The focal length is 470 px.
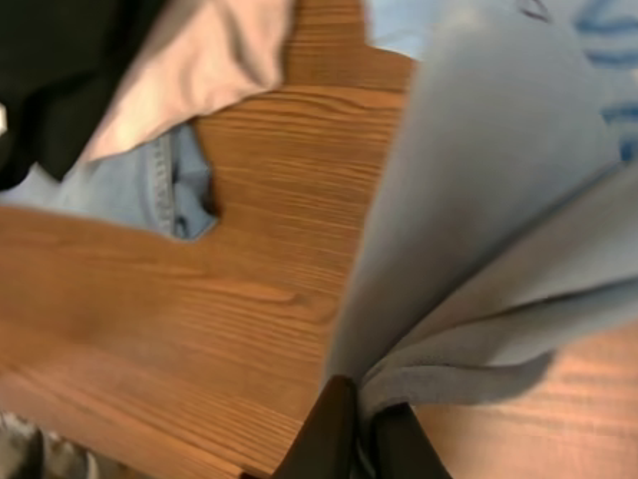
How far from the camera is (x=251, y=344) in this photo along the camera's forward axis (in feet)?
1.369

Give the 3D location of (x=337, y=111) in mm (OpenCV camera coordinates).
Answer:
(14, -89, 324)

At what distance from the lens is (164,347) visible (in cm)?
47.1

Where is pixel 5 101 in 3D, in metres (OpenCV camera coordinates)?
(-0.185, -0.082, 0.294)

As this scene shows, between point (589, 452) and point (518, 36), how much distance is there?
0.899 ft

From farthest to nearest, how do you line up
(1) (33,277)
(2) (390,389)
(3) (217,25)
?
(1) (33,277), (3) (217,25), (2) (390,389)

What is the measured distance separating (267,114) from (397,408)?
0.304 m

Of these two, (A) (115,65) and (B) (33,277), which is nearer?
(A) (115,65)

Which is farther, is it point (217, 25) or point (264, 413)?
point (264, 413)

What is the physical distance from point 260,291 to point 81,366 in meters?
0.276

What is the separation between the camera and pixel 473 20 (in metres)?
0.247

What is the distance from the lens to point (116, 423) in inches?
21.33

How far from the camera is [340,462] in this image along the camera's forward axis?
6.4 cm

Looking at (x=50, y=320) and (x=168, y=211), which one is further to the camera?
(x=50, y=320)

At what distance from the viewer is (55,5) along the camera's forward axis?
10.17 inches

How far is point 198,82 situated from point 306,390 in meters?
0.259

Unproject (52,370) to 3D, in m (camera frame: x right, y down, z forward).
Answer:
(-0.308, 0.152, 0.572)

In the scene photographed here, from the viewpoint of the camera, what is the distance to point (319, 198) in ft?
1.144

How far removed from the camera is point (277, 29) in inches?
12.11

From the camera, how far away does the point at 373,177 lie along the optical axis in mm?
324

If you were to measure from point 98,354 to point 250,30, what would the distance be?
386 mm

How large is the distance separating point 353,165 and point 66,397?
465 millimetres

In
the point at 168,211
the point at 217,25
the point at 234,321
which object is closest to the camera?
the point at 217,25
